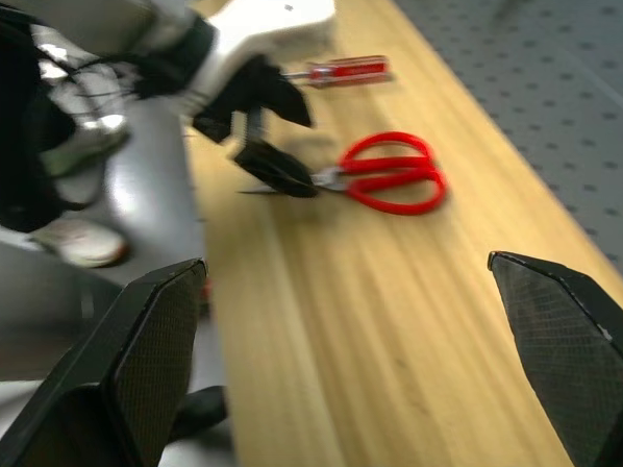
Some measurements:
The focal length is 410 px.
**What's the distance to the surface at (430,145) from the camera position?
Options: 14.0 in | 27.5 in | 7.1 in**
14.0 in

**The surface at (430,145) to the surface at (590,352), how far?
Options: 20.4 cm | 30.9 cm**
30.9 cm

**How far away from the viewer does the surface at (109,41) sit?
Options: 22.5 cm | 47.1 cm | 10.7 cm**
22.5 cm

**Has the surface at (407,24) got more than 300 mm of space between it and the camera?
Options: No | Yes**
Yes

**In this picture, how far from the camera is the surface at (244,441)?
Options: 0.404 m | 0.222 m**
0.222 m

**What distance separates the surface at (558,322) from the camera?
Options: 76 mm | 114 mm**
76 mm

